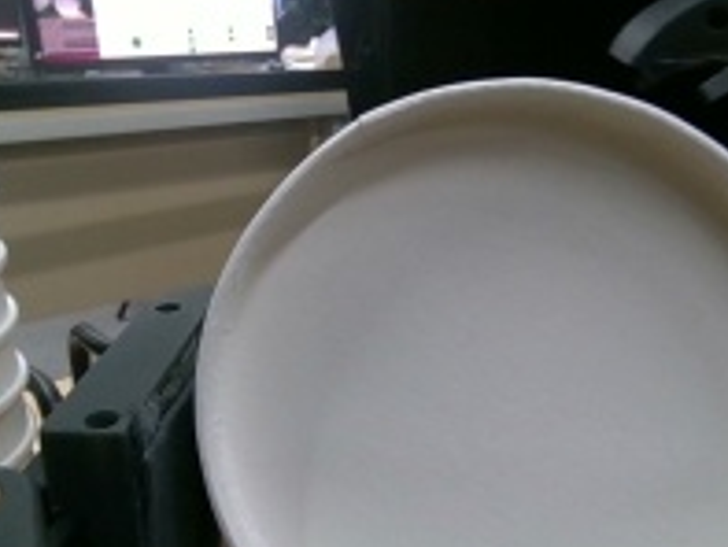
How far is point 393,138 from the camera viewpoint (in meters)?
0.08

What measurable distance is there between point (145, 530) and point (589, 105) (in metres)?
0.06

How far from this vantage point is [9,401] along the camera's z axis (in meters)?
0.19

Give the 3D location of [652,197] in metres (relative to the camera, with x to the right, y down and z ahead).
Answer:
(0.031, -0.008, 0.084)

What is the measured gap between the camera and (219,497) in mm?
79

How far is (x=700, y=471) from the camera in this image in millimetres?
80

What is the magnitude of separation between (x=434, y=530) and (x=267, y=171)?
185.3cm

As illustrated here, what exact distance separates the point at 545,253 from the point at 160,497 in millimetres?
46

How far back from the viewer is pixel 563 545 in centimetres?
8.0

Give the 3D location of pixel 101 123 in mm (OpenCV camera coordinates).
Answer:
(-509, -290, 1612)

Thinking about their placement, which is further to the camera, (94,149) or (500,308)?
(94,149)

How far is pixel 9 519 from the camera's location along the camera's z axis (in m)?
0.07

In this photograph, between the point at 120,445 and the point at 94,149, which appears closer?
the point at 120,445

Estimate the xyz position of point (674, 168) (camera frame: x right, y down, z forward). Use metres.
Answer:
(0.032, -0.011, 0.082)

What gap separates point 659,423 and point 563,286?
0.02 m

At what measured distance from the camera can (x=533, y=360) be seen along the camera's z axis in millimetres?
84

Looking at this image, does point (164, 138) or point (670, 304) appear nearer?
point (670, 304)

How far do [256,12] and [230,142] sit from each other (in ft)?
1.70

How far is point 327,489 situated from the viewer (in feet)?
0.27

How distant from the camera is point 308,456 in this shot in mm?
84

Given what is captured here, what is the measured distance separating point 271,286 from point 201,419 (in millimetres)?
15
